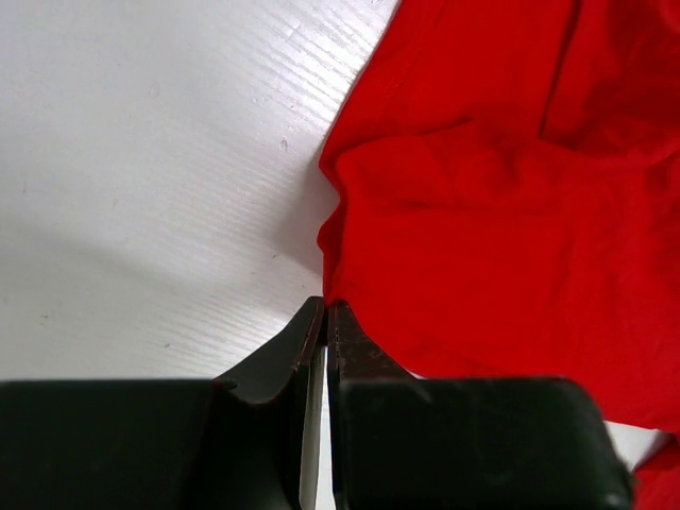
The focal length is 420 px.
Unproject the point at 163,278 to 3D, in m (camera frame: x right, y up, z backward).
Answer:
(-0.071, -0.007, -0.163)

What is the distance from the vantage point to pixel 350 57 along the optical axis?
16.4 cm

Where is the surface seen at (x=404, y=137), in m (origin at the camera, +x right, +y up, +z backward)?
(0.026, 0.053, -0.177)

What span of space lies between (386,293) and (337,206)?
51 mm

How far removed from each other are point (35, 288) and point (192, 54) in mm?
100

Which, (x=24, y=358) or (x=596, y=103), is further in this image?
(x=596, y=103)

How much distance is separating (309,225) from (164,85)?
7.5 cm

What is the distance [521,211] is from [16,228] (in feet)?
0.702

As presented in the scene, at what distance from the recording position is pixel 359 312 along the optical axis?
0.650 feet

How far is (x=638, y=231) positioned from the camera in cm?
24.9

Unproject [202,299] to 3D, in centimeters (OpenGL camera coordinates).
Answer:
(-5.8, -1.6, -17.1)

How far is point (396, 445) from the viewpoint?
0.030 metres

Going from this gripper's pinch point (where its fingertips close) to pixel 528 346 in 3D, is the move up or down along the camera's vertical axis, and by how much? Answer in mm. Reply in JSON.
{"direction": "down", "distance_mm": 35}

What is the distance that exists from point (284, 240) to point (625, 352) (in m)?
0.250

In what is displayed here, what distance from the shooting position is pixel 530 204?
0.647 ft

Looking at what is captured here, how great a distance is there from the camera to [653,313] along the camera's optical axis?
27.9 cm

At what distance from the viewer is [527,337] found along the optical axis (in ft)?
0.797

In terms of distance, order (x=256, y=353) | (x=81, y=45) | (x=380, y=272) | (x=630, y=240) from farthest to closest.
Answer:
(x=630, y=240) > (x=380, y=272) > (x=81, y=45) > (x=256, y=353)

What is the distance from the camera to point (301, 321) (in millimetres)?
117

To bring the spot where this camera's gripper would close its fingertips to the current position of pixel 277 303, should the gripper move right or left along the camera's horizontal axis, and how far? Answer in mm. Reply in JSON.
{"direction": "left", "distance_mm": 23}

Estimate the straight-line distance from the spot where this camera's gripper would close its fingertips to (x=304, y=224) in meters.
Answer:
0.043

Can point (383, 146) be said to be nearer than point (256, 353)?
No

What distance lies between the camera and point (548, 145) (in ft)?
0.618

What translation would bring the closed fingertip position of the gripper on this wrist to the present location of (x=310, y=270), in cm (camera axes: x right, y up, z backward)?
(-0.8, 1.2, -3.5)

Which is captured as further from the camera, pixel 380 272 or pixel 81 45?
pixel 380 272

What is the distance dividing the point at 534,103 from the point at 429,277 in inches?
3.85

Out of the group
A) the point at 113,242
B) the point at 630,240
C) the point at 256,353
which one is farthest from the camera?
the point at 630,240
